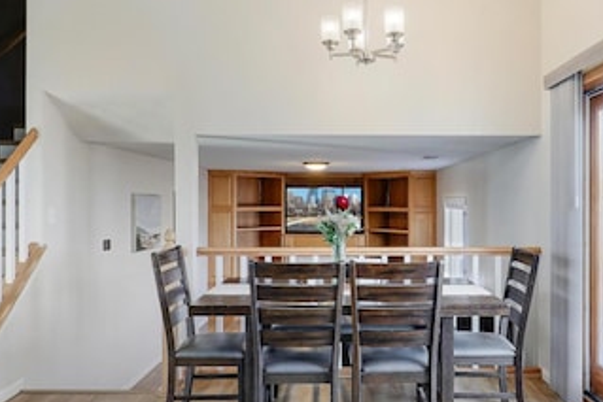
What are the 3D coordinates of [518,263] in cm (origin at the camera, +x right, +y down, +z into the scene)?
(136, 39, 364)

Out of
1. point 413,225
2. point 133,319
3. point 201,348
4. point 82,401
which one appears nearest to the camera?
point 201,348

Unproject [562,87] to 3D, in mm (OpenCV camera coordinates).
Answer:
(1695, -736, 3741)

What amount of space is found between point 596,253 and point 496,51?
5.31 feet

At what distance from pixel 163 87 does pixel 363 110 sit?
1.46 m

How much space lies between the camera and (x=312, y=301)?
3.04m

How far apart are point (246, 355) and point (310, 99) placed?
1.95 meters

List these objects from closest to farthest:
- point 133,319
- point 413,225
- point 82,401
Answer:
1. point 82,401
2. point 133,319
3. point 413,225

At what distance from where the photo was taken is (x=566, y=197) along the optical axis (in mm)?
3650

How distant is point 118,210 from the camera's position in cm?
575

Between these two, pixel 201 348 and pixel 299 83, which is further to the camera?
pixel 299 83

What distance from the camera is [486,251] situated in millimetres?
4241

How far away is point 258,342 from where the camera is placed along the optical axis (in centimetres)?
309

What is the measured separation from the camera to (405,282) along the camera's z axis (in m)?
3.15

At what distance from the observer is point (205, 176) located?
7.98 m

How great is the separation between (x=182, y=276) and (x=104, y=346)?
2.07 meters

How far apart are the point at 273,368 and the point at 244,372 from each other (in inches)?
13.0

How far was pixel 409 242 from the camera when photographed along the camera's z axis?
7941 mm

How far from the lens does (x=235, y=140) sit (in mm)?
4722

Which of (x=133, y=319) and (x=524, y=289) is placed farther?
(x=133, y=319)

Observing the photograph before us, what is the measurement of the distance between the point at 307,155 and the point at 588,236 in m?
2.86

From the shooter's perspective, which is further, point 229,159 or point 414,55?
point 229,159

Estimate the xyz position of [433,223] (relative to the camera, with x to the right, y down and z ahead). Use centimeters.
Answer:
(180, 30, 797)
